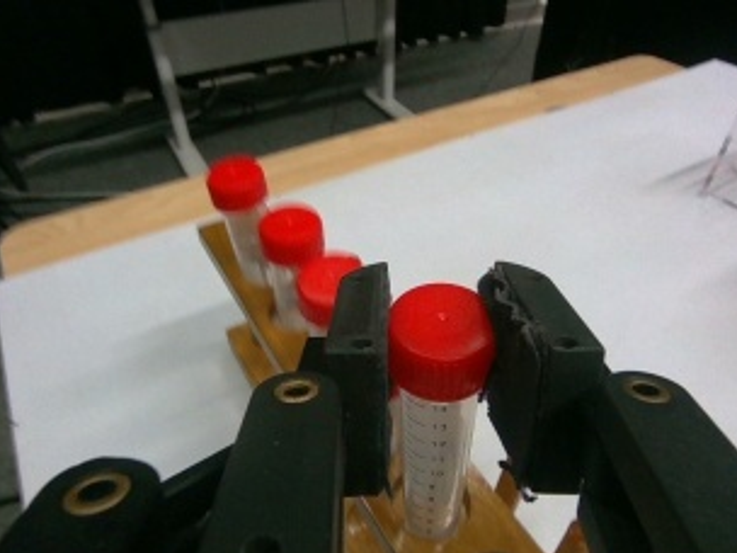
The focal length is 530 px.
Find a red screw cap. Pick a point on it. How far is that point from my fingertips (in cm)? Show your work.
Where the fingertips would meet: pixel (435, 326), depth: about 11.4 cm
Red screw cap: pixel (292, 224), depth: about 16.8 cm
Forward = object depth - fingertip depth = 16.8 - 11.4 = 5.4 cm
Right of the fingertips: about -4.1 cm
Down from the fingertips: about -2.9 cm
Total distance = sqrt(forward^2 + right^2 + down^2) = sqrt(5.4^2 + (-4.1)^2 + (-2.9)^2) = 7.4 cm
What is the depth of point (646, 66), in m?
0.695
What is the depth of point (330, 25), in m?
1.722
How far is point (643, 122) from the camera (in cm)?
53.1
